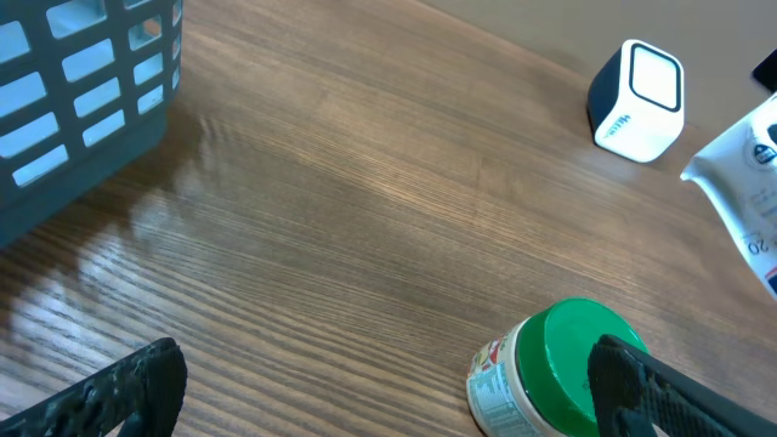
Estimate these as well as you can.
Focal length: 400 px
Q1. How much must you move, and which ways, to put your fingers on the grey basket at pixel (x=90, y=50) in millimetres?
A1. 133 mm left, 63 mm up, 119 mm forward

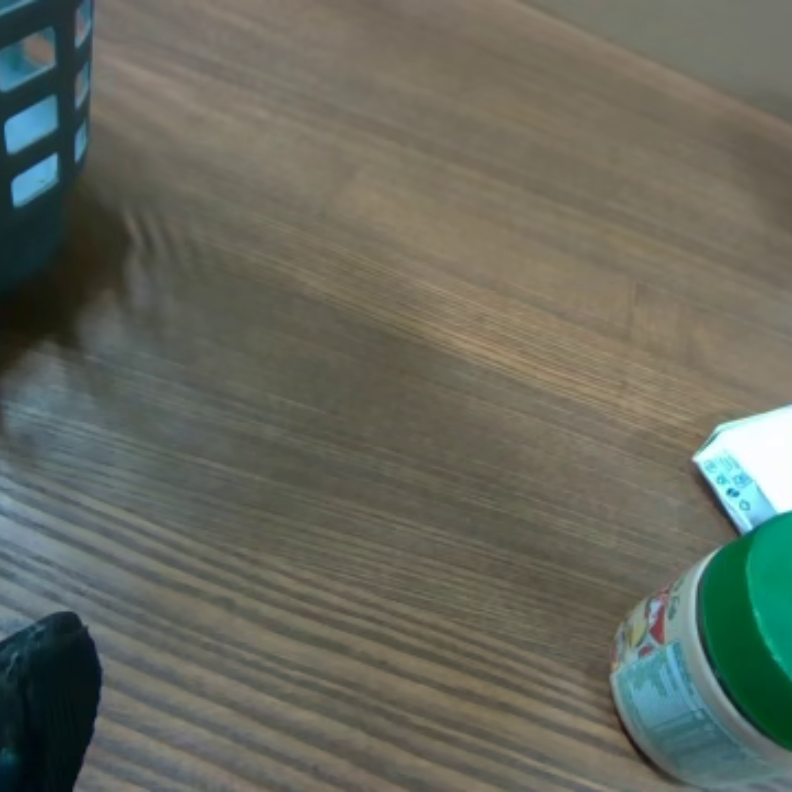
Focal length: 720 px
Q2. How much must you move, and which ways, to put your fingers on the green-lidded jar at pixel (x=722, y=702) in millimetres?
A2. 71 mm right, 90 mm down, 69 mm forward

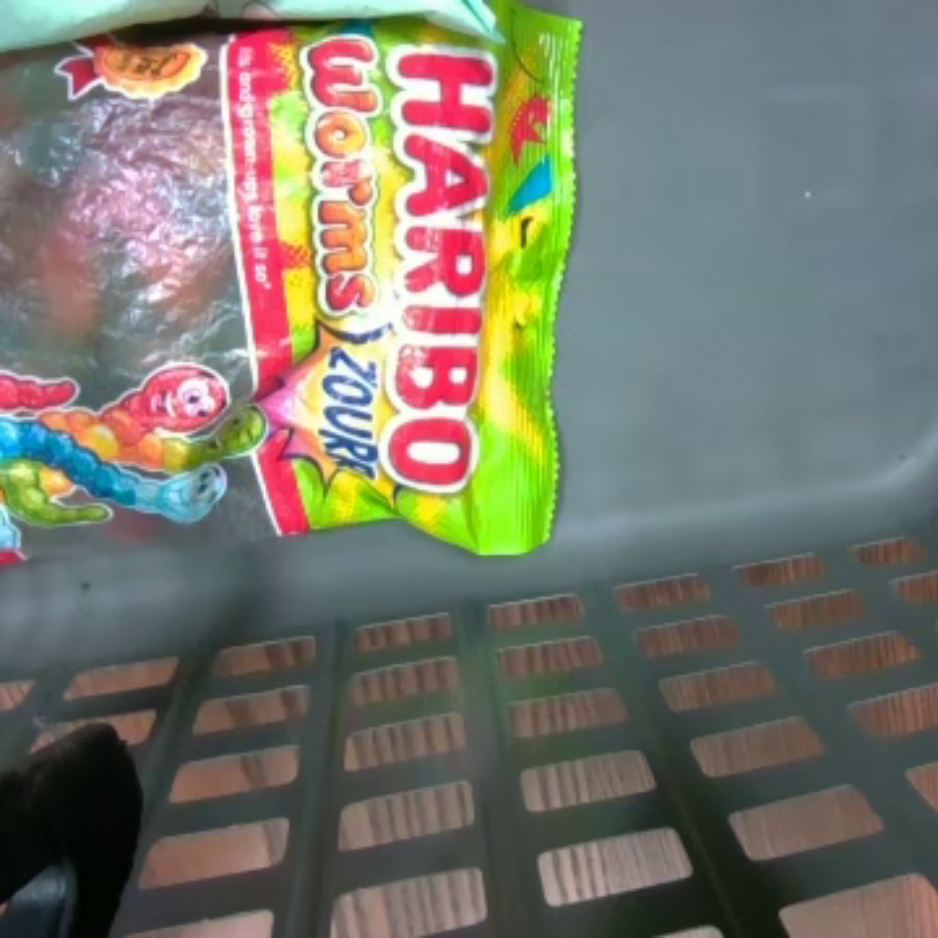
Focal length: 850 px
Q3. How much must you move, and which ways, to put your fingers on the packet at pixel (x=188, y=256) in millimetres?
A3. 87 mm left, 32 mm up, 122 mm forward

